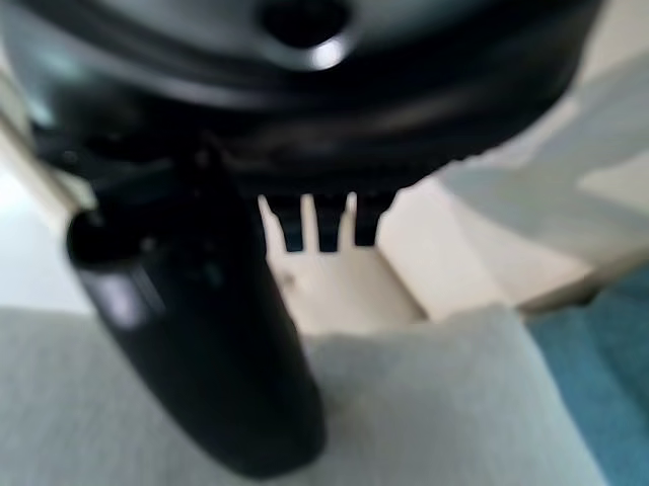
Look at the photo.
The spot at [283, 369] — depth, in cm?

~7.8 centimetres.

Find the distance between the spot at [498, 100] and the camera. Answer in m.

~0.052 metres.

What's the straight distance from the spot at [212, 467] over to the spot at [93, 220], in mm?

~74 millimetres.

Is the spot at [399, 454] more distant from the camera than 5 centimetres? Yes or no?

Yes.

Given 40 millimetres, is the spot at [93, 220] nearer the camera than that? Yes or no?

No.

